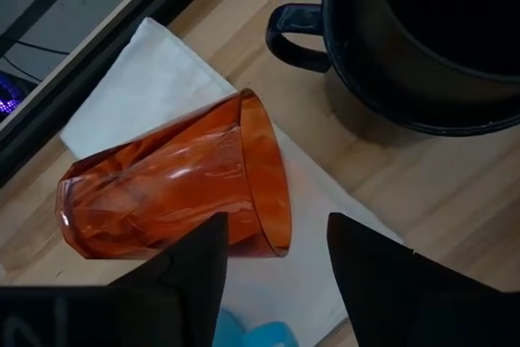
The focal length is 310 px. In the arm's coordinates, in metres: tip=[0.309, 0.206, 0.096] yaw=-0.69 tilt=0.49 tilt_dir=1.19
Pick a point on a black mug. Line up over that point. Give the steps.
Black mug: pixel (447, 99)
Where the gripper would land: (295, 221)
Offset right in the picture ≈ 0.055 m
Offset up in the picture ≈ 0.043 m
Picture right, in the arm's axes = (cos(yaw), sin(yaw)) = (cos(-0.69), sin(-0.69)) = (0.771, -0.637)
Picture up, in the arm's axes = (-sin(yaw), cos(yaw)) = (0.637, 0.771)
Move = offset right × picture right + offset up × picture up = 0.055 × (0.771, -0.637) + 0.043 × (0.637, 0.771) = (0.070, -0.002) m
Goal = tip + move = (0.309, 0.206) + (0.070, -0.002) = (0.379, 0.204) m
Distance to move = √(0.070² + (-0.002)²) = 0.070 m
Lined up to begin with (within 0.02 m)? 0.070 ≥ 0.02, so no
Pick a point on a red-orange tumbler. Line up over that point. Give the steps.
Red-orange tumbler: pixel (141, 192)
Where the gripper would land: (295, 221)
Offset right in the picture ≈ -0.070 m
Offset up in the picture ≈ 0.017 m
Picture right, in the arm's axes = (cos(yaw), sin(yaw)) = (cos(-0.69), sin(-0.69)) = (0.771, -0.637)
Picture up, in the arm's axes = (-sin(yaw), cos(yaw)) = (0.637, 0.771)
Move = offset right × picture right + offset up × picture up = -0.070 × (0.771, -0.637) + 0.017 × (0.637, 0.771) = (-0.043, 0.058) m
Goal = tip + move = (0.309, 0.206) + (-0.043, 0.058) = (0.266, 0.264) m
Distance to move = √((-0.043)² + 0.058²) = 0.072 m
Lined up to begin with (within 0.02 m)? 0.072 ≥ 0.02, so no
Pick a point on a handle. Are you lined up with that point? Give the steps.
Handle: pixel (271, 333)
Where the gripper would land: (295, 221)
Offset right in the picture ≈ -0.015 m
Offset up in the picture ≈ -0.064 m
Picture right, in the arm's axes = (cos(yaw), sin(yaw)) = (cos(-0.69), sin(-0.69)) = (0.771, -0.637)
Picture up, in the arm's axes = (-sin(yaw), cos(yaw)) = (0.637, 0.771)
Move = offset right × picture right + offset up × picture up = -0.015 × (0.771, -0.637) + (-0.064) × (0.637, 0.771) = (-0.052, -0.040) m
Goal = tip + move = (0.309, 0.206) + (-0.052, -0.040) = (0.257, 0.166) m
Distance to move = √((-0.052)² + (-0.040)²) = 0.066 m
Lined up (within 0.02 m)? 0.066 ≥ 0.02, so no
